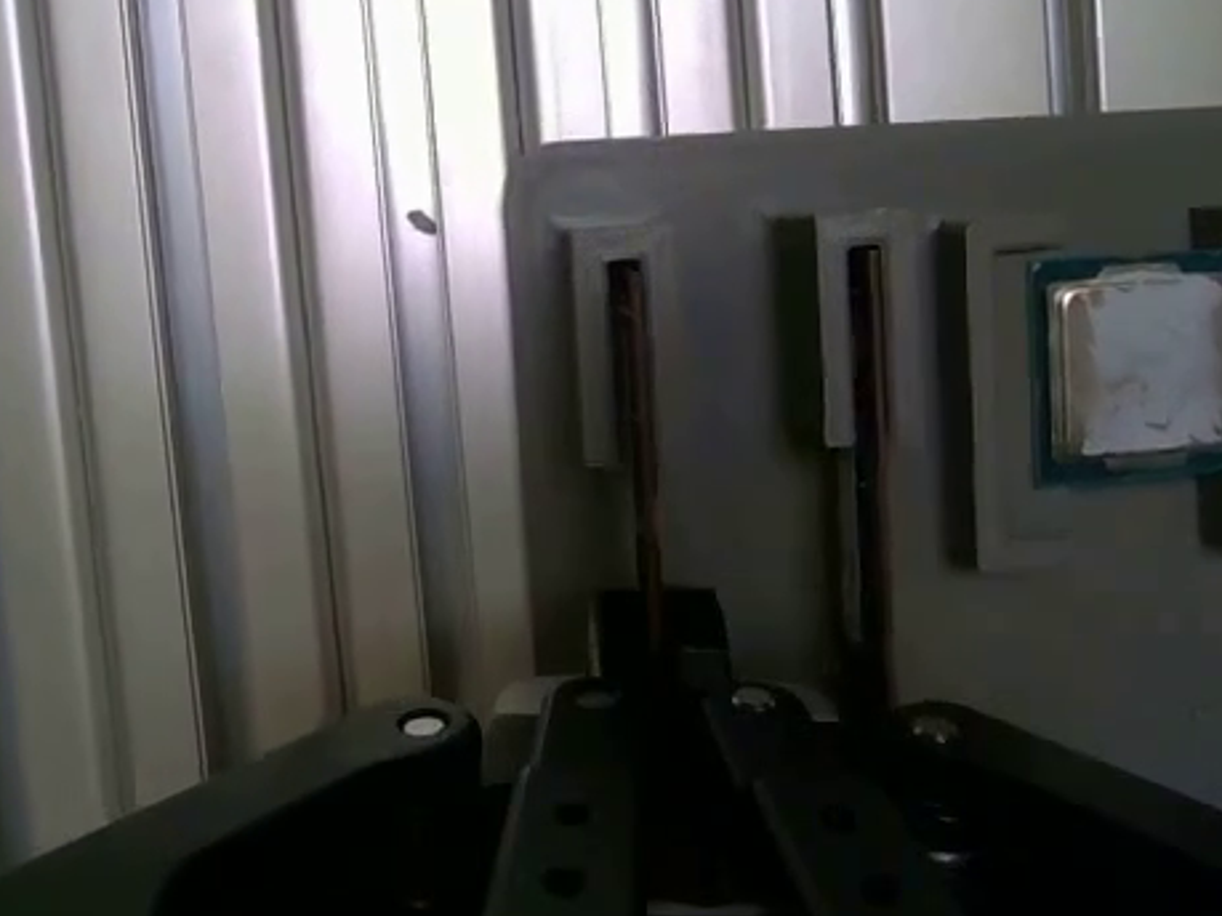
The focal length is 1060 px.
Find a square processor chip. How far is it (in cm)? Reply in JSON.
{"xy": [1138, 371], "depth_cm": 16.8}
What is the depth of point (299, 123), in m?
0.18
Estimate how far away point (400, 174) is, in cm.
17.8
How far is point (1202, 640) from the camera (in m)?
0.18
